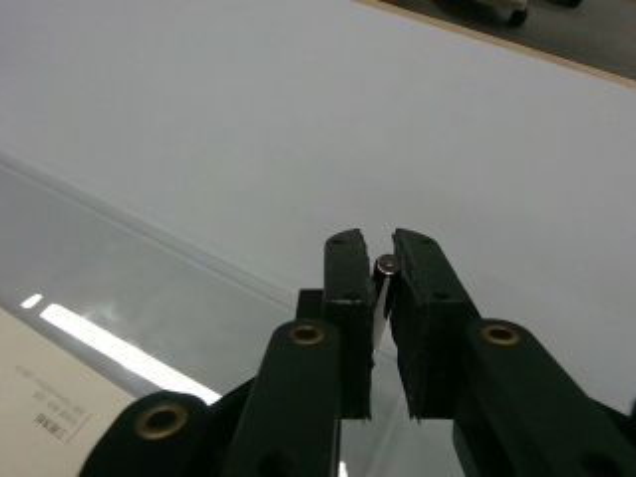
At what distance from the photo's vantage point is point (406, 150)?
21.3 centimetres

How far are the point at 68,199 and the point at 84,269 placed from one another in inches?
1.51

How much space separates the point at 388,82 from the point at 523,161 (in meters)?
0.089

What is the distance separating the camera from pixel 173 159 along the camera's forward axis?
0.663ft

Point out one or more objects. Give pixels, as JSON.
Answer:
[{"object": "small metal stud", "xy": [382, 265]}]

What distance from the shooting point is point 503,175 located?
0.672 ft

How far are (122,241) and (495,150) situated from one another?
0.588ft

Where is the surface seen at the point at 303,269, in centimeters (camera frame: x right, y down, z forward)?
(-0.5, 1.2, 16.8)

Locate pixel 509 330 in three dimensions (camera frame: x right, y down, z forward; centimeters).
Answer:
(3.1, 1.5, 6.9)

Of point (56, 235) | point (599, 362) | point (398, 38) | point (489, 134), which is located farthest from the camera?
point (398, 38)

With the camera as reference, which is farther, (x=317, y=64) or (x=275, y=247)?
(x=317, y=64)

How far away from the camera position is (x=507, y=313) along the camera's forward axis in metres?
0.160

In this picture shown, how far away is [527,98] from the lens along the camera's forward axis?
244 mm

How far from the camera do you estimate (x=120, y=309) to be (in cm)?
15.6

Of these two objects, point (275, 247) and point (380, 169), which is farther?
point (380, 169)

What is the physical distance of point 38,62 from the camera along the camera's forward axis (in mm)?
246

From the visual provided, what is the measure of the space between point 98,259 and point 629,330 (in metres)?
0.203

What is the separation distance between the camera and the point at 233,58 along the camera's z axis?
10.06 inches
